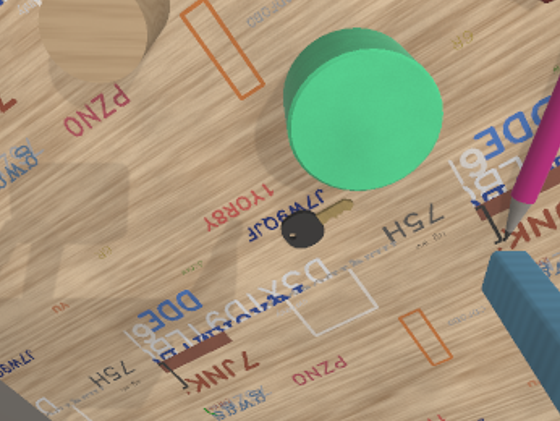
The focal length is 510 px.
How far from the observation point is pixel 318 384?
1.047 feet

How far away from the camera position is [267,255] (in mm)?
265

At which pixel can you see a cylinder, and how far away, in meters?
(360, 110), 0.187 meters

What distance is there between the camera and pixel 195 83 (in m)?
0.21

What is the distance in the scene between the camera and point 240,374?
0.31 meters

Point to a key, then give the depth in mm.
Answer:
(311, 224), 252 mm

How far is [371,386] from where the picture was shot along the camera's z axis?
32.1cm

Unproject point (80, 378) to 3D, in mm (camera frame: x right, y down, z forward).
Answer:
(-122, 101, 310)

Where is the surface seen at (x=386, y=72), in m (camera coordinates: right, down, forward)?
(0.037, -0.049, 0.179)

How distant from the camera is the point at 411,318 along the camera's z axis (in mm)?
292

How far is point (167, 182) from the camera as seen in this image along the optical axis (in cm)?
24.0

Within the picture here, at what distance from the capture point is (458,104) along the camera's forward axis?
0.23 meters
